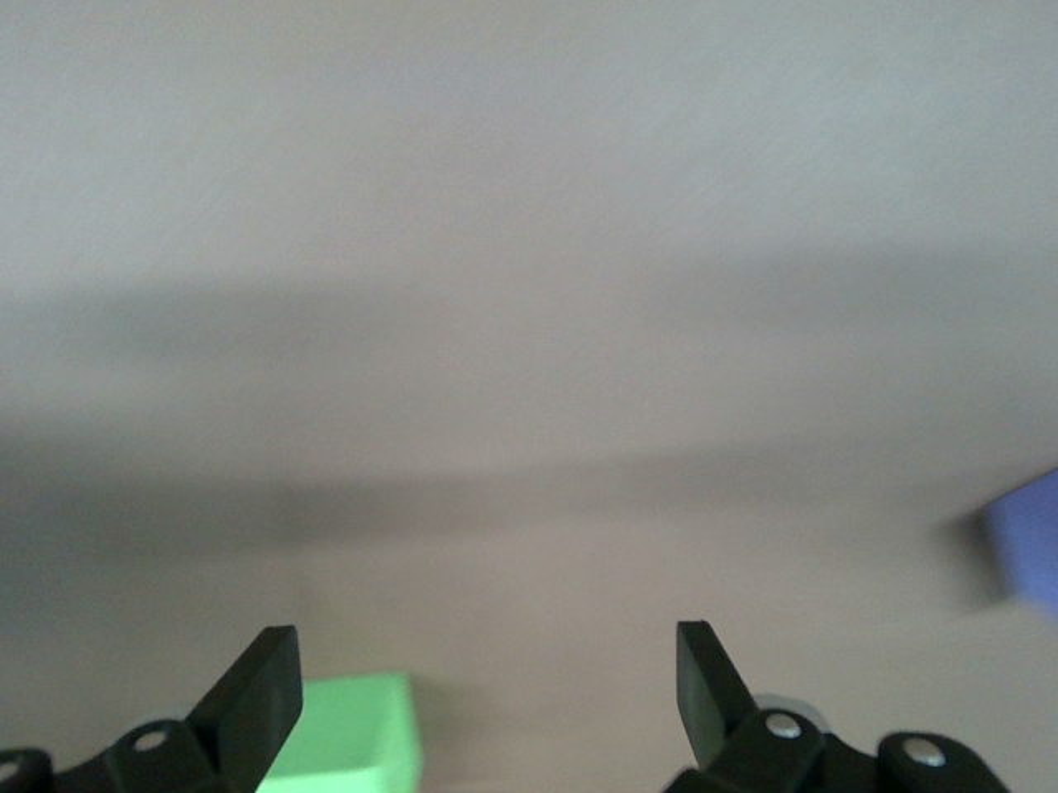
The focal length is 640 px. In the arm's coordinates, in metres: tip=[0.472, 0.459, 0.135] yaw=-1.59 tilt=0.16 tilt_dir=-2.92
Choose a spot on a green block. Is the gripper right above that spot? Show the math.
Green block: at (344, 731)
Going straight down, the gripper lands at: (494, 449)
Gap right in the image ≈ -0.074 m
Gap up in the image ≈ -0.125 m
Image right, in the arm's axes = (cos(yaw), sin(yaw)) = (cos(-1.59), sin(-1.59)) = (-0.019, -1.000)
Image up, in the arm's axes = (-sin(yaw), cos(yaw)) = (1.000, -0.019)
Move = gap right * image right + gap up * image up = -0.074 * (-0.019, -1.000) + (-0.125) * (1.000, -0.019) = (-0.124, 0.076) m
New position = tip + move = (0.472, 0.459) + (-0.124, 0.076) = (0.348, 0.535) m
Length of the move = sqrt((-0.124)^2 + 0.076^2) = 0.145 m
Lined up (within 0.02 m)? 0.145 >= 0.02, so no
